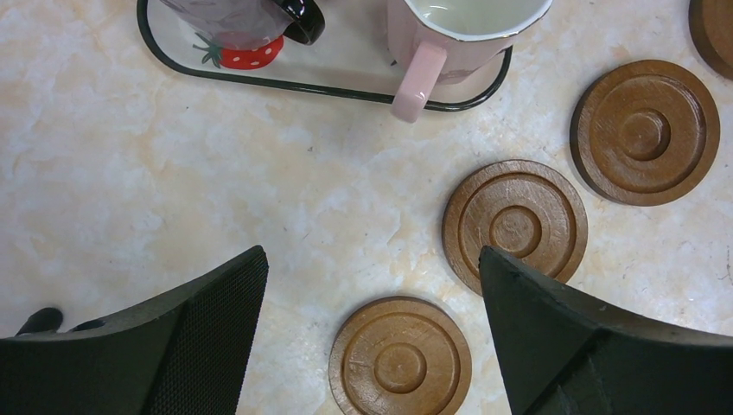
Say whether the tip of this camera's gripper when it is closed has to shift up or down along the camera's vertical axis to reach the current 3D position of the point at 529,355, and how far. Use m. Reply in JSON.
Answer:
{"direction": "down", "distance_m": 0.022}

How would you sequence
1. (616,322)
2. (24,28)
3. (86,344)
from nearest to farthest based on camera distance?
(86,344) → (616,322) → (24,28)

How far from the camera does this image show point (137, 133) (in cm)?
27.9

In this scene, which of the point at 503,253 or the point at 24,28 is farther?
the point at 24,28

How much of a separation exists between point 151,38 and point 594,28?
12.95 inches

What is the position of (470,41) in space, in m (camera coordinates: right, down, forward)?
(0.045, -0.075, 0.169)

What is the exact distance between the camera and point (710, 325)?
29.7 cm

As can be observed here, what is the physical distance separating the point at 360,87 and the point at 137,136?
17.1 cm

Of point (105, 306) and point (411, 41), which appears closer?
point (411, 41)

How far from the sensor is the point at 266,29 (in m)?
0.239

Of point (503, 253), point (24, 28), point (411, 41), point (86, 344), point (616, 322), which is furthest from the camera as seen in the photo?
point (24, 28)

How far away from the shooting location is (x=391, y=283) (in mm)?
290

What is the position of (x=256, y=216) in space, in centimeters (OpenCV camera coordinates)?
(-8.9, 0.7, 28.5)

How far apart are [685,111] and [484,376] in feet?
0.837

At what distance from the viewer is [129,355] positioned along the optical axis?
0.064m

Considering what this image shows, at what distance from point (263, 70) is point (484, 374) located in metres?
0.292

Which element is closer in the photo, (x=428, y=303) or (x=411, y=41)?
(x=411, y=41)

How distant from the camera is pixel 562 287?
3.99 inches

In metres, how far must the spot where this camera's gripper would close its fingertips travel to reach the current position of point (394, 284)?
0.147

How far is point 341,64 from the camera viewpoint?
278 mm

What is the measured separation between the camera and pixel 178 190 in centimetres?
28.2

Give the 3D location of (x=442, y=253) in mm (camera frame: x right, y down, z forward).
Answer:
(55, 36, 290)

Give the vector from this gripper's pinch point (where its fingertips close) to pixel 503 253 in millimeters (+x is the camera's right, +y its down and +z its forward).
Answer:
(47, -3, -16)

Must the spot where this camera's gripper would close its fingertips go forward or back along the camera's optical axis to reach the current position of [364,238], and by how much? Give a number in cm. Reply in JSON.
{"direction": "forward", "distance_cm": 13.8}

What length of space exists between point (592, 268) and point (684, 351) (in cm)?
27.5

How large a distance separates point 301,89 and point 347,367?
0.208 m

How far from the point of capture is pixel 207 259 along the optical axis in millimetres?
285
